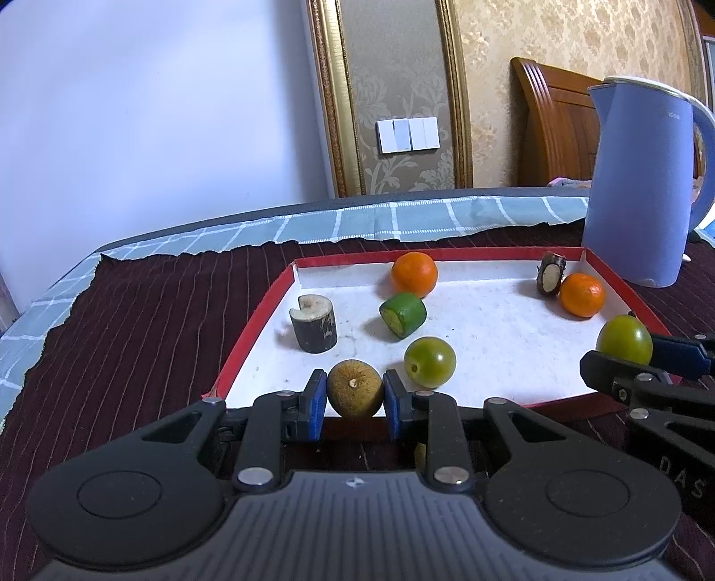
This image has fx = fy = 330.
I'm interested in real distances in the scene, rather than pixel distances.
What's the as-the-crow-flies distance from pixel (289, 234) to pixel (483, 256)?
30.0 cm.
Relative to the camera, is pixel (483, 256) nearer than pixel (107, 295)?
Yes.
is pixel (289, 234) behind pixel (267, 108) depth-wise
No.
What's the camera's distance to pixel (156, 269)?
46.2 cm.
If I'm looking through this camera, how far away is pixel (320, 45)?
63.9 cm.
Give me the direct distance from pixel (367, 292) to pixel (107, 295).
39.8 cm.
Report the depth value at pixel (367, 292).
32.7 cm.
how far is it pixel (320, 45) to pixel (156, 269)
63.3 cm.
